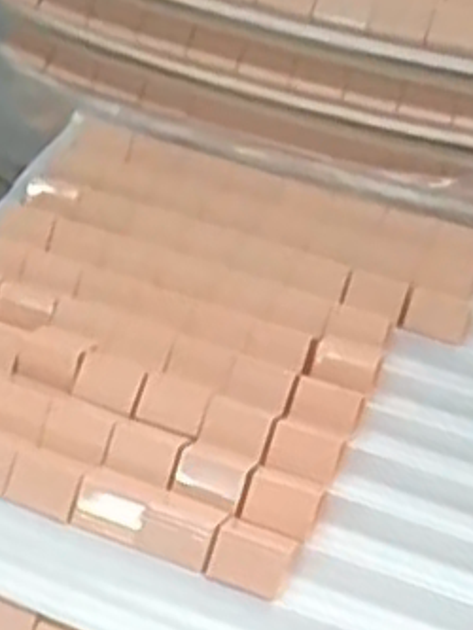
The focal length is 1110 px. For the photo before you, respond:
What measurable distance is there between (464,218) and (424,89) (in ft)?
0.26

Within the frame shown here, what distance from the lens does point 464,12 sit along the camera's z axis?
57.3 centimetres

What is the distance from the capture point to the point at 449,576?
46.3 cm

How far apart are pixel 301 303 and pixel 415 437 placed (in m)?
0.09

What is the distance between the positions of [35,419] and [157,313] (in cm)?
9.0

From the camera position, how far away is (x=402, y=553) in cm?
46.9

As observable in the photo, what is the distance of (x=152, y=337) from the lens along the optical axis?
528 millimetres

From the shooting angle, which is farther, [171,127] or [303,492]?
[171,127]

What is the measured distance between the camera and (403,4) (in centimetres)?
57.9

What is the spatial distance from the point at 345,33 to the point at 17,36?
0.21 m

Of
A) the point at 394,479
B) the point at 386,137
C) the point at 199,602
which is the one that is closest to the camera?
the point at 199,602

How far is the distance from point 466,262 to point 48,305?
219mm

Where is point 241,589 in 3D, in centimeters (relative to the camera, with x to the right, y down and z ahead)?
(0.2, 11.2, 44.9)

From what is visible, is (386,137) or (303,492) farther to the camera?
(386,137)

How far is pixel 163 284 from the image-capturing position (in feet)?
1.91

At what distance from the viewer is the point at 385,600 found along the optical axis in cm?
45.3

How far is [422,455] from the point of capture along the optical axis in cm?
50.8

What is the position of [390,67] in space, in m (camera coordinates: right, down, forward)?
(0.081, -0.129, 0.593)

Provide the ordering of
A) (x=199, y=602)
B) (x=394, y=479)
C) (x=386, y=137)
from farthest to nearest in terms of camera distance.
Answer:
(x=386, y=137) → (x=394, y=479) → (x=199, y=602)

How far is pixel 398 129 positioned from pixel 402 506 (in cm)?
22.4

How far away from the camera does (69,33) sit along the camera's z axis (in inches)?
26.01

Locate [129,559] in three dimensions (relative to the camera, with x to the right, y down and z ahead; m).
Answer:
(-0.045, 0.102, 0.460)
